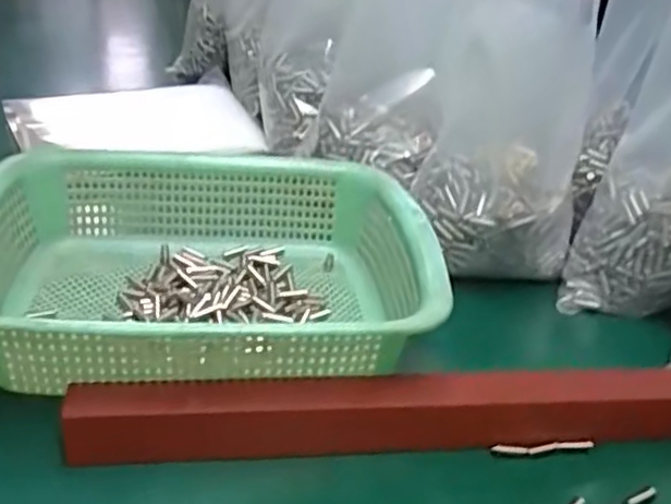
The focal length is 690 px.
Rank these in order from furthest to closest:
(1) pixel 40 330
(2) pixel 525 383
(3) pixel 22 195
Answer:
(3) pixel 22 195 → (2) pixel 525 383 → (1) pixel 40 330

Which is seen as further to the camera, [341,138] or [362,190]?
[341,138]

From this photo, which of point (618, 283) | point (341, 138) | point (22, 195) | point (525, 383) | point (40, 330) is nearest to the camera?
point (40, 330)

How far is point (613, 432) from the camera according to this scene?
0.434m

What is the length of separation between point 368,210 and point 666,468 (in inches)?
10.48

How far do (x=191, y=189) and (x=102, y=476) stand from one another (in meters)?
0.246

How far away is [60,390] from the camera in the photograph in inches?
15.13

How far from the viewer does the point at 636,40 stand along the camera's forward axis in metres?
0.576

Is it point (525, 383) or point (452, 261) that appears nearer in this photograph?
point (525, 383)

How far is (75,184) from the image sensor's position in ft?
2.187

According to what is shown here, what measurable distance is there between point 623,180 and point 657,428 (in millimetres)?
195

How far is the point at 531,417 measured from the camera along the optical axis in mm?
415

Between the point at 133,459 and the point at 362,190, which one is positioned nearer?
the point at 133,459

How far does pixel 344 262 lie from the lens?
1.842ft

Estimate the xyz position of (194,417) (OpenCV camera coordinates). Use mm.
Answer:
(-75, 88, 368)

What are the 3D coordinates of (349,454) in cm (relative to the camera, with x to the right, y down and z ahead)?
(0.8, 11.8, 40.4)

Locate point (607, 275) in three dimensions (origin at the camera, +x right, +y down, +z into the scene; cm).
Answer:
(20.9, 1.8, 54.1)

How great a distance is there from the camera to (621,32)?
594 mm

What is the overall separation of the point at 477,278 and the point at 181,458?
0.286 meters

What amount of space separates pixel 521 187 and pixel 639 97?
0.111 m

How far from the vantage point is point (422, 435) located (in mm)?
408

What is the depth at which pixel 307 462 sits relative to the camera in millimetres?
396
